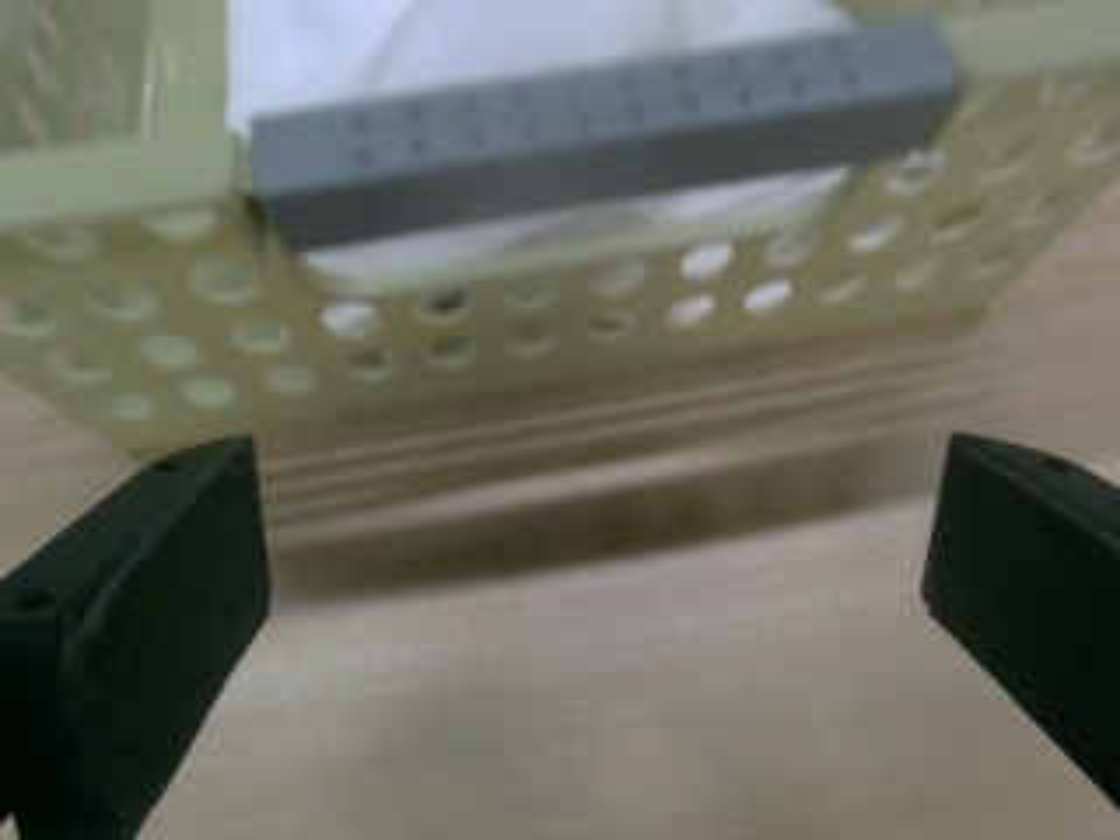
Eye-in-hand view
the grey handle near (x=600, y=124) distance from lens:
8 cm
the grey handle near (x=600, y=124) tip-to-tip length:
8 cm
